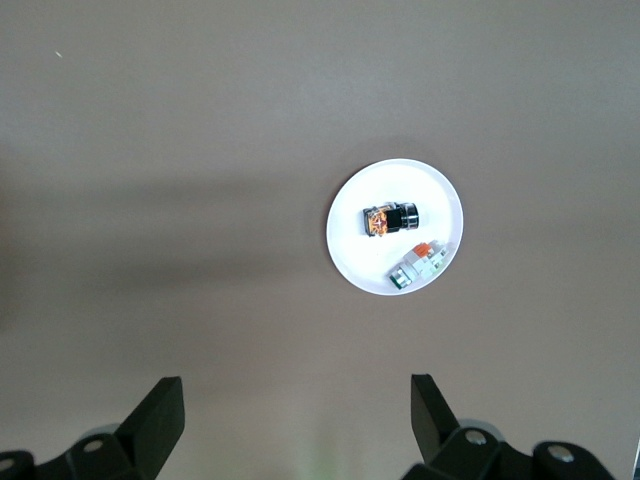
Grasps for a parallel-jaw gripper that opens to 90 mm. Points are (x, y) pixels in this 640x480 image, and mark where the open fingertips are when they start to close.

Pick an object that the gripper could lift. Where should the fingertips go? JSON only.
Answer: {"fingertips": [[385, 194], [390, 237]]}

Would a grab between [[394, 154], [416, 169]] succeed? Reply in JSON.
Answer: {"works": false, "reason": "finger_hits_object"}

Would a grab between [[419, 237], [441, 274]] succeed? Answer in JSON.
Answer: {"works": true}

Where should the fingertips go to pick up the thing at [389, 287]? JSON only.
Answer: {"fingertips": [[398, 297], [399, 249]]}

